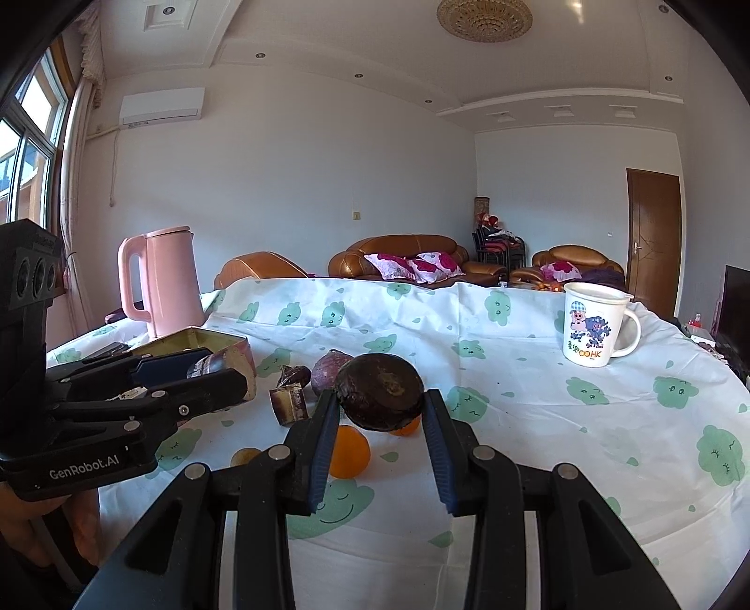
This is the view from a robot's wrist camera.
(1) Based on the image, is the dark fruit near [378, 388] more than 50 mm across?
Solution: No
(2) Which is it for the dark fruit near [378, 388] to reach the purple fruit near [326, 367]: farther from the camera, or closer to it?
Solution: Farther
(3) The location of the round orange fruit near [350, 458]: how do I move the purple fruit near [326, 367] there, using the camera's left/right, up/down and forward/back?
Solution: Right by 29 mm, down by 45 mm and back by 87 mm
